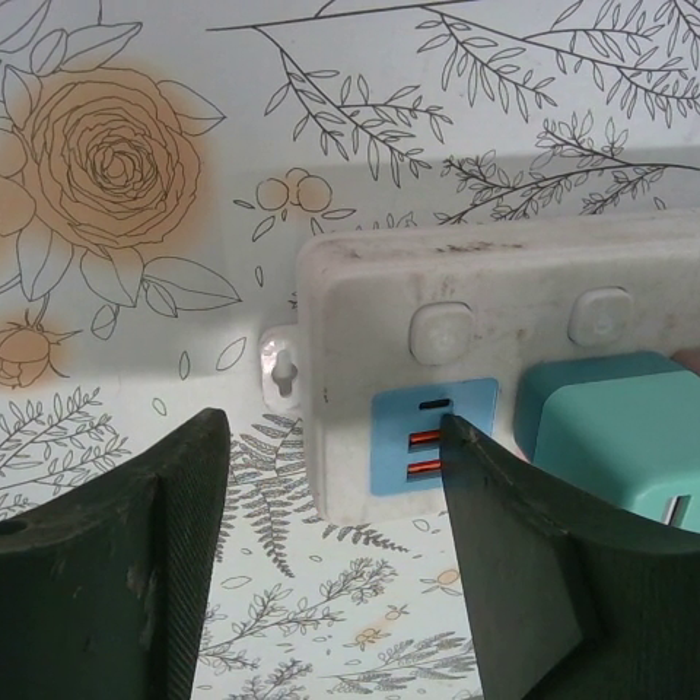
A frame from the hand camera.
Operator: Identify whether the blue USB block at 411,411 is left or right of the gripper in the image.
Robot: right
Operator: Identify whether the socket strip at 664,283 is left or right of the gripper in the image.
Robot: right
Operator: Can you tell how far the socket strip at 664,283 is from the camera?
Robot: 142 mm
